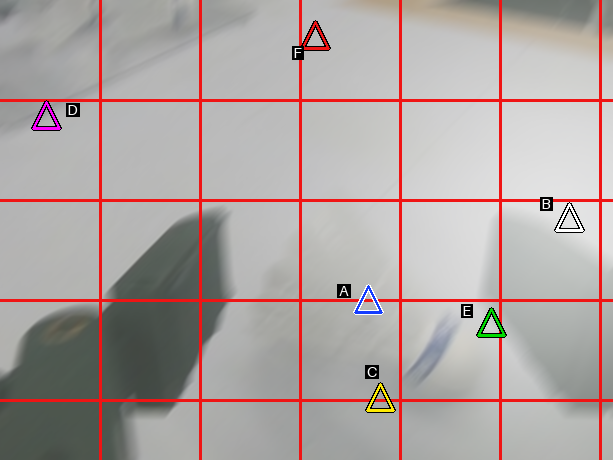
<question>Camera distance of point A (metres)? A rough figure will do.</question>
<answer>0.14 meters</answer>
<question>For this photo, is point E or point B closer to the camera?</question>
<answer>point E</answer>
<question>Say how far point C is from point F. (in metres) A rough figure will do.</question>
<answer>0.33 meters</answer>
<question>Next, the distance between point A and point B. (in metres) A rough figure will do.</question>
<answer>0.13 meters</answer>
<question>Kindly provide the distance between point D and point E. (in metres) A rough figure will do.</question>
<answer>0.33 meters</answer>
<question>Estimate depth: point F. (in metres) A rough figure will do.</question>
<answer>0.38 meters</answer>
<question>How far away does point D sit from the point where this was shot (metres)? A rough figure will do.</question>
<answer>0.32 meters</answer>
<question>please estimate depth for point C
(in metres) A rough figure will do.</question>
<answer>0.15 meters</answer>
